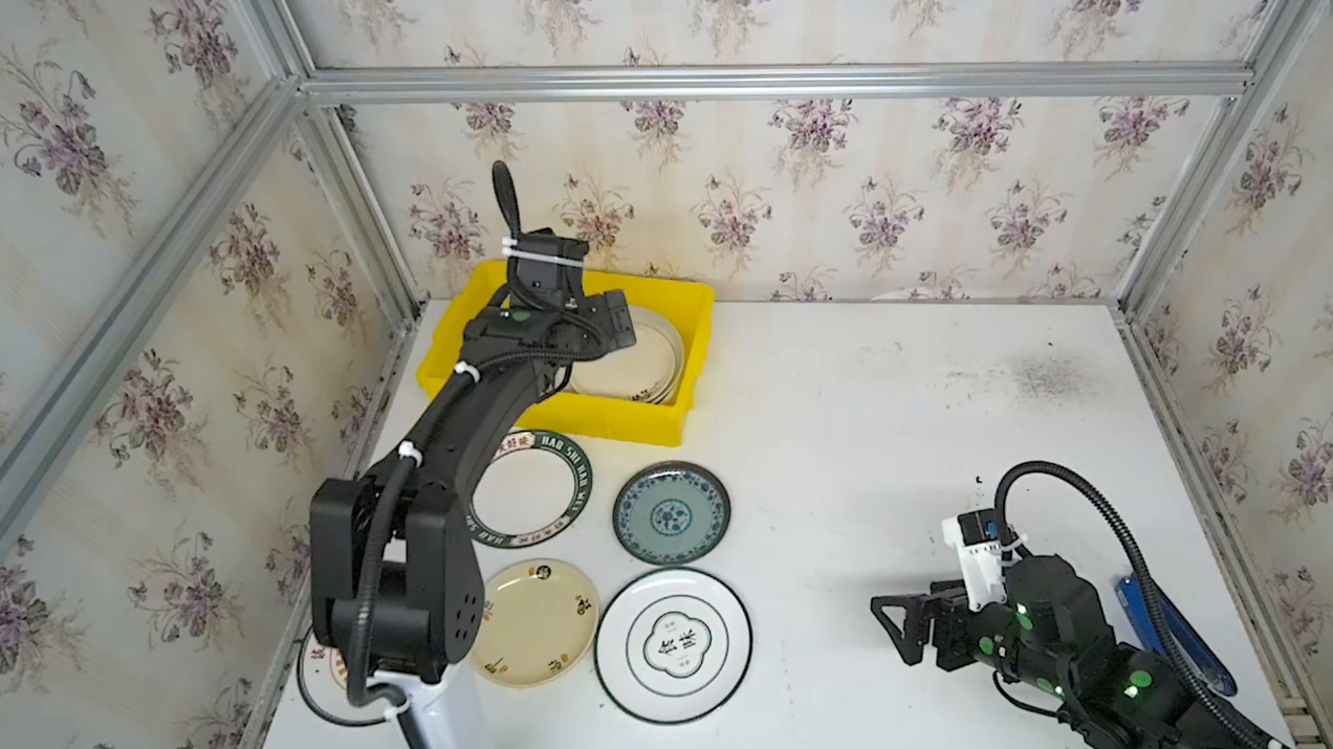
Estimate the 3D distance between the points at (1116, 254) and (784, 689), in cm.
87.0
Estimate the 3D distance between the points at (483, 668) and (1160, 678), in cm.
66.6
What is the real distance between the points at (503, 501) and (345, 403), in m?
0.300
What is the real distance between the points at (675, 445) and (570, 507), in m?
0.166
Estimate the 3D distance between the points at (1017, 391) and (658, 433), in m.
0.530
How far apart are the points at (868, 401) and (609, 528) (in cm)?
41.2
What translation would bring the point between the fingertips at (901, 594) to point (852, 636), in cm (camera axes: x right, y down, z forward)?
-4.6, 6.2, 5.2
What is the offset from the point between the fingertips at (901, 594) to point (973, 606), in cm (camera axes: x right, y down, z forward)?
4.9, -1.5, -9.1
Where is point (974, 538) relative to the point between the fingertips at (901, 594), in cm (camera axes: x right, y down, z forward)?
5.1, -7.8, -9.0
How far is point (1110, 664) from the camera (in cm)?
63.8
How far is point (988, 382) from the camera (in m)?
1.145
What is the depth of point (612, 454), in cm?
104.1
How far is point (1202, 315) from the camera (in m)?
1.125
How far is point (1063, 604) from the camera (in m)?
0.603
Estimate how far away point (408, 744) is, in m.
0.553
